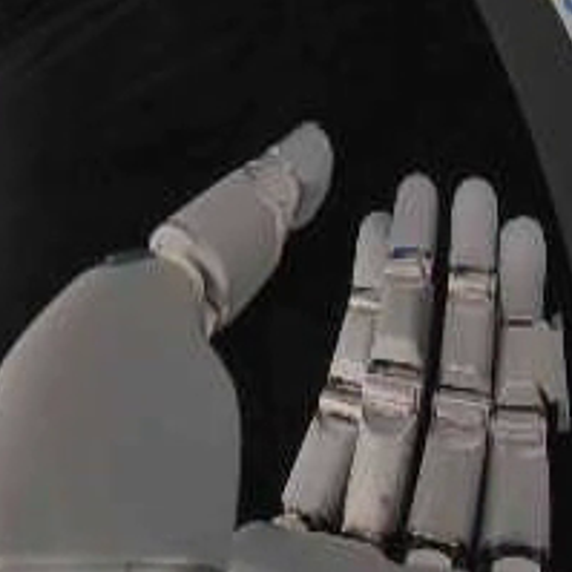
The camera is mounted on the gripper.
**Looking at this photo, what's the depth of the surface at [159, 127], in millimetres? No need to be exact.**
746

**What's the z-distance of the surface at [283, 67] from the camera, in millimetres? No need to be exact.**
697

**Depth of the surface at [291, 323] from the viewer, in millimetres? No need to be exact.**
576

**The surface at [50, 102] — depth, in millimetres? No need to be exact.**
904

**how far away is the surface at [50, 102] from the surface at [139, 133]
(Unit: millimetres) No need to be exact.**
397

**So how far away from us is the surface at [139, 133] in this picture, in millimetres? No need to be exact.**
759

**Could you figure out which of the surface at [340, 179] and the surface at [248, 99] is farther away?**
surface at [248, 99]

